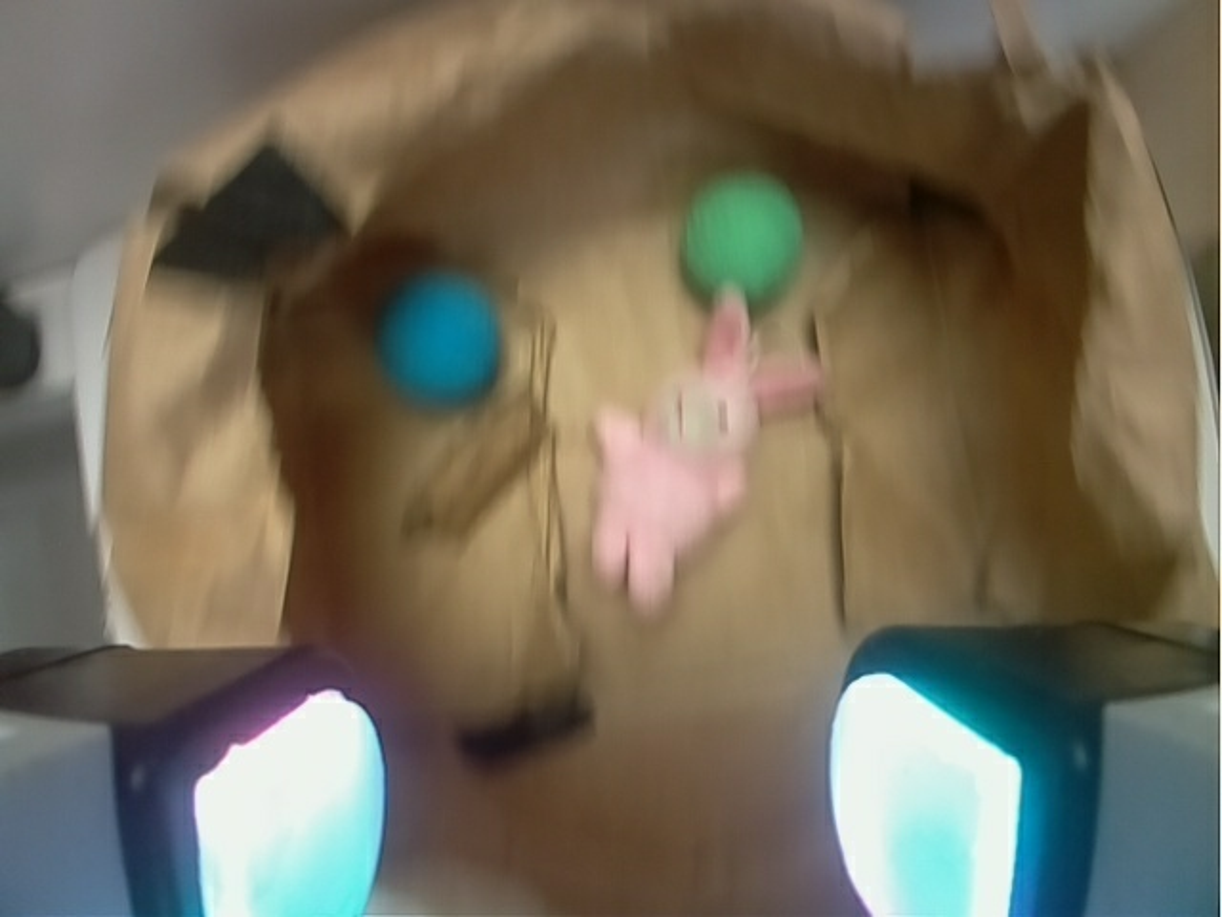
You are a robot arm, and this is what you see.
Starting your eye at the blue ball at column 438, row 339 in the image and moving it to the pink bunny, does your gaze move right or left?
right
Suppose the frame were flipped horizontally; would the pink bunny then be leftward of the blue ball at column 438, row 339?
yes
